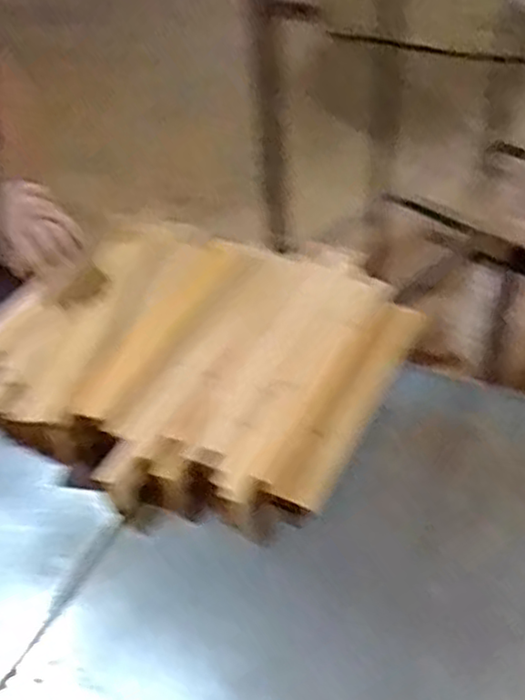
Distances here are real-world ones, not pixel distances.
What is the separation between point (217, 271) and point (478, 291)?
0.76 metres

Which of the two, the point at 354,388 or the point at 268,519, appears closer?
the point at 268,519

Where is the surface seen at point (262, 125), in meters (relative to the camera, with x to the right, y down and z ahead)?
(0.004, -0.692, 2.410)

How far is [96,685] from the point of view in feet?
2.50

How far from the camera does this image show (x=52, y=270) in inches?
47.85

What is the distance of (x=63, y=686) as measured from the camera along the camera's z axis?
2.503 feet

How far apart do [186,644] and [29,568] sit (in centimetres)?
24.2

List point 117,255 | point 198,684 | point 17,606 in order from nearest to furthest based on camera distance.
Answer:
point 198,684 → point 17,606 → point 117,255

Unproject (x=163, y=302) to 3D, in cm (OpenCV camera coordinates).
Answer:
(-15.9, -6.9, 116.7)

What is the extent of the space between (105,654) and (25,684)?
95mm

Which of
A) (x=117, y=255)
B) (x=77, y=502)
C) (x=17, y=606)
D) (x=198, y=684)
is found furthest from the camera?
(x=117, y=255)

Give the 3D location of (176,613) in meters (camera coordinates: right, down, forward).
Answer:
(-0.108, 0.325, 0.825)

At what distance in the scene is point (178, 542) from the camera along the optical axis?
89.1 centimetres

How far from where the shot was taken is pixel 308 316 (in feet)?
3.73

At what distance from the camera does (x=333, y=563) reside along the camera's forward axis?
865mm

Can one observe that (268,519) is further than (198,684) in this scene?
Yes

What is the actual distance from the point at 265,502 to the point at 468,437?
1.042 ft

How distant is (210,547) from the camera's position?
885mm

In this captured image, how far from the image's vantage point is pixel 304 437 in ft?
3.16

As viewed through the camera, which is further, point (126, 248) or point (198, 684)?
point (126, 248)

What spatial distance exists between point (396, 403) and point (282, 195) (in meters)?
1.37

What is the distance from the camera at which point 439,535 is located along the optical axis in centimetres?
86.5

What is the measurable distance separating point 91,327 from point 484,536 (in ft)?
2.17
